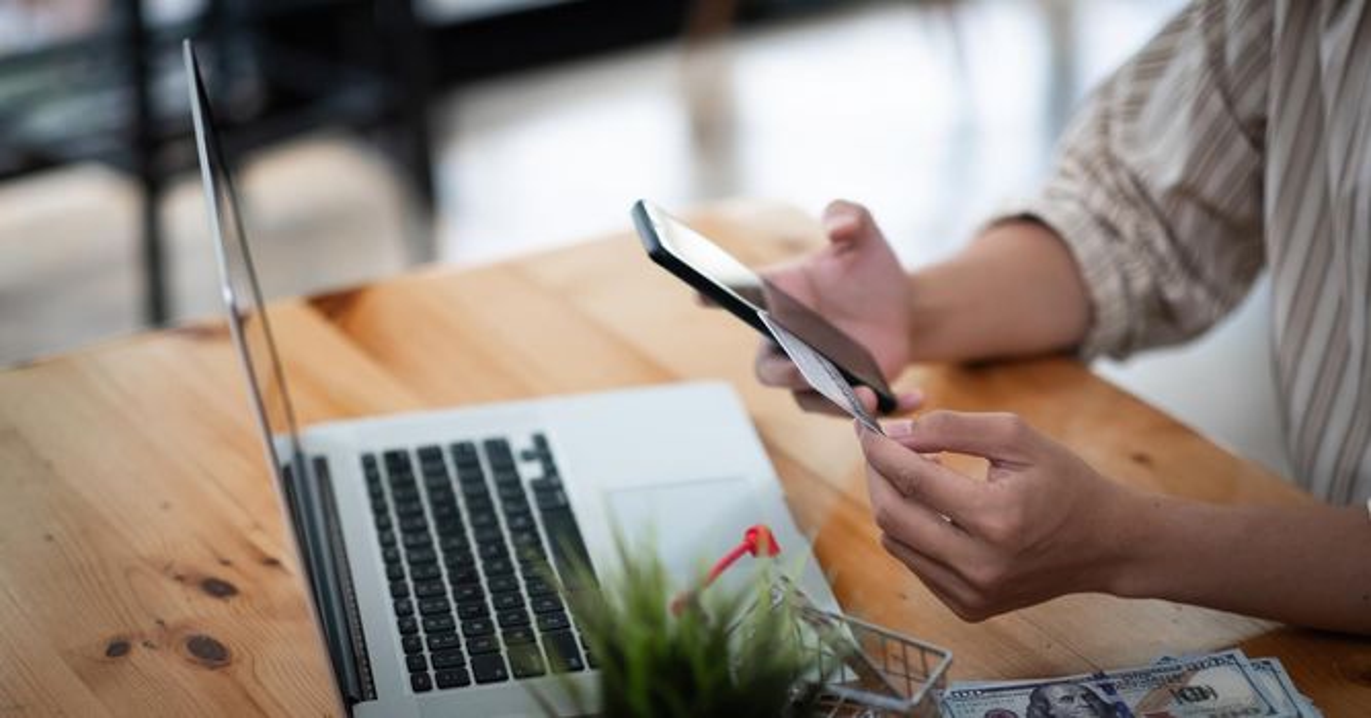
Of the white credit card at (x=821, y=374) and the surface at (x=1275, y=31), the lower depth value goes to the white credit card at (x=821, y=374).
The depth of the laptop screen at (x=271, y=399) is 4 ft.
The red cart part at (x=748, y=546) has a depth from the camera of 4 ft.
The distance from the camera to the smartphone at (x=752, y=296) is 4 ft.
